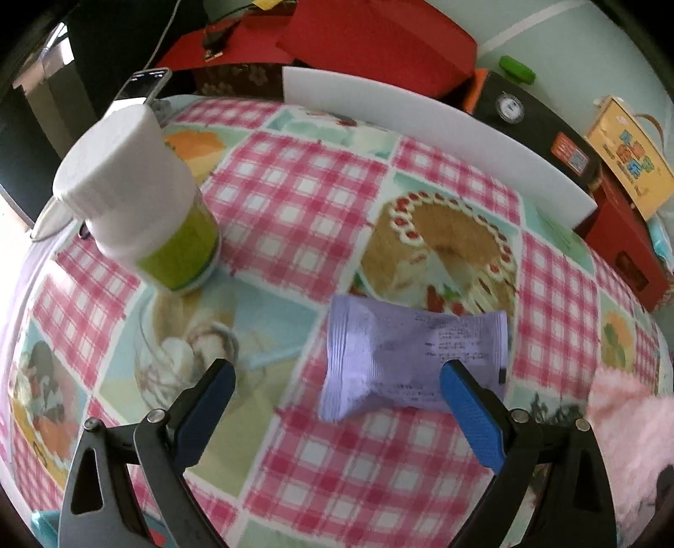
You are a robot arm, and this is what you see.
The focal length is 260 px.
The extra depth of the point at (360,135) over the point at (115,283) is 62 mm.
The point at (140,326) lies at roughly 127 mm from the camera.
In the real scene, the point at (140,326) and the point at (295,345) are separated by 101 mm, point to point.
